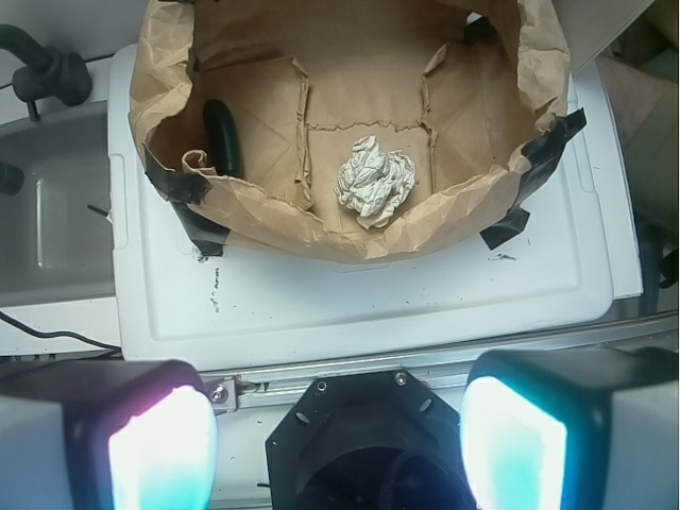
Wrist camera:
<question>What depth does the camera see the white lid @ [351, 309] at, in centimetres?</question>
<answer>28.4 cm</answer>
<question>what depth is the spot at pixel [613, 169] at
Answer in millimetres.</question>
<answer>289 mm</answer>
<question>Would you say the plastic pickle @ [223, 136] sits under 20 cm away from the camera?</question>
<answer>no</answer>
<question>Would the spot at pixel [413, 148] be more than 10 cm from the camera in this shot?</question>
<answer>yes</answer>
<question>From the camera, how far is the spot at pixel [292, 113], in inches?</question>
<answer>11.3 in</answer>
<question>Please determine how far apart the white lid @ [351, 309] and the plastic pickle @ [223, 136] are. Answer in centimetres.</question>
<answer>16.8 cm</answer>
